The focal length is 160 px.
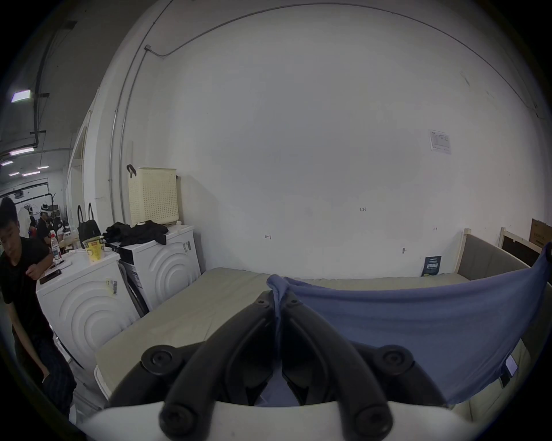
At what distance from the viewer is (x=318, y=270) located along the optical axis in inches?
43.21

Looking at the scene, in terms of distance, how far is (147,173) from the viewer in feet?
3.001

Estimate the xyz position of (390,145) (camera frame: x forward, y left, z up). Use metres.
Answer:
(0.812, -0.735, 0.491)

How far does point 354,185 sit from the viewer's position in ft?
3.061

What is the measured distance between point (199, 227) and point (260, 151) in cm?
82.1

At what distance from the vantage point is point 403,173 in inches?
32.38

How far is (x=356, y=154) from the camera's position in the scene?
2.930 feet

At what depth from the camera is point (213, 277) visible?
1.047m

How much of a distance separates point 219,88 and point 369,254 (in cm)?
174.0

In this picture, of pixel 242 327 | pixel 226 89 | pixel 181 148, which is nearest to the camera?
pixel 242 327

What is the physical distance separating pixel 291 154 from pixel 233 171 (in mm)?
437

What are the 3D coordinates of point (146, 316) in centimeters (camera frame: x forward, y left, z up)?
(57.7, 68.1, -49.9)

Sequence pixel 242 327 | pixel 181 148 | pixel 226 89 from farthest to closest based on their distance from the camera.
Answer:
pixel 181 148 > pixel 226 89 > pixel 242 327

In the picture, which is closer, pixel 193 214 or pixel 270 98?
pixel 270 98

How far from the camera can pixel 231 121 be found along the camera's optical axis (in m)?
1.062

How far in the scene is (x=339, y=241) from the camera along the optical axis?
3.356 feet

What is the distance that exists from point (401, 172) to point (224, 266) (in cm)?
151.5

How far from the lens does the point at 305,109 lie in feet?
2.993

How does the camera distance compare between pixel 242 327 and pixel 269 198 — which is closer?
pixel 242 327

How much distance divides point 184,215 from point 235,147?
30.73 inches

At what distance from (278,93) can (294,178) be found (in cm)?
64.2

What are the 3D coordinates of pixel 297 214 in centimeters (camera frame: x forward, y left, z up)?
(106.7, -14.0, 4.1)

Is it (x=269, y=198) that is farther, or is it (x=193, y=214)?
(x=193, y=214)
